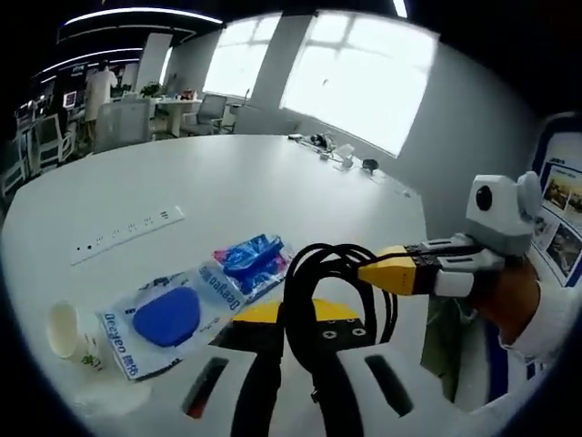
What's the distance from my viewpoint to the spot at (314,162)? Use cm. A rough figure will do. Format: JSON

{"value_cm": 101}

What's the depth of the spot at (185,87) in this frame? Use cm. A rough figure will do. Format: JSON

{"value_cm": 356}

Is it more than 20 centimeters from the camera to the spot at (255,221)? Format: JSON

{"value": true}

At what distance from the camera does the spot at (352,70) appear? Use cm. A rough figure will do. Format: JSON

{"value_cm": 174}

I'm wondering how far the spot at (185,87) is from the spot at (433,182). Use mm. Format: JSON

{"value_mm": 5647}

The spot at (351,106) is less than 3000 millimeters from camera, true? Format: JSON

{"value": true}

